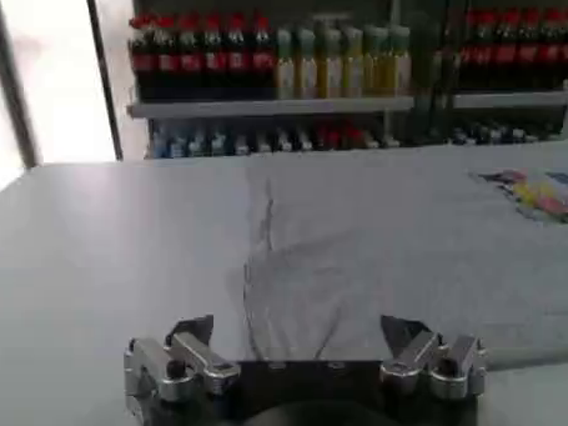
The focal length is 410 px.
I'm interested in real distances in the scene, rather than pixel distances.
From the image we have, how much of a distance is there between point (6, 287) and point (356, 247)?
271 mm

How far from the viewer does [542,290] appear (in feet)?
0.956

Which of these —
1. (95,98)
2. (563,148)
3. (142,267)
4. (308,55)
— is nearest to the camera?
(142,267)

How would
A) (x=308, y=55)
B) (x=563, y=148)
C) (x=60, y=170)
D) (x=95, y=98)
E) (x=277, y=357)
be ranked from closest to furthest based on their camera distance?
(x=277, y=357) < (x=60, y=170) < (x=563, y=148) < (x=308, y=55) < (x=95, y=98)

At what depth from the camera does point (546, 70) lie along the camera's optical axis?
133.8cm

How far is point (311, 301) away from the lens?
28.1 cm

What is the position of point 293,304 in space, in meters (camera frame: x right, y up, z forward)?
(0.007, -0.062, 0.278)

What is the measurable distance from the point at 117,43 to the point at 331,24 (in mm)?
756

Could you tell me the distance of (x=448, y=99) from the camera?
1.218 meters

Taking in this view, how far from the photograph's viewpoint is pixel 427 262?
1.070 ft

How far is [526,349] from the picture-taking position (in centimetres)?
23.8

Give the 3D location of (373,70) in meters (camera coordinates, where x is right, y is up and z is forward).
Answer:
(0.277, 0.440, 1.289)

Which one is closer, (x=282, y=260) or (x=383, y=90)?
(x=282, y=260)

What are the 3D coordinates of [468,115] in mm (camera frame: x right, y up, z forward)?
(691, 364, 1562)

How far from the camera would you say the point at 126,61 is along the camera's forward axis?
4.101 feet

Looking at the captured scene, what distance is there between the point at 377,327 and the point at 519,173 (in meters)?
0.355

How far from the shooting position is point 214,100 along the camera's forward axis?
1.266 meters

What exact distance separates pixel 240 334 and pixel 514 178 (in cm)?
40.0

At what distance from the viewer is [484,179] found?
48.7 cm

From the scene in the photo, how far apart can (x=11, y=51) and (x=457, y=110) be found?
186.7 cm

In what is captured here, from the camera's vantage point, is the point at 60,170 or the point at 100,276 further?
the point at 60,170

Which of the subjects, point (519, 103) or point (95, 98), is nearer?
point (519, 103)

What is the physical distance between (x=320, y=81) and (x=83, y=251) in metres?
1.089
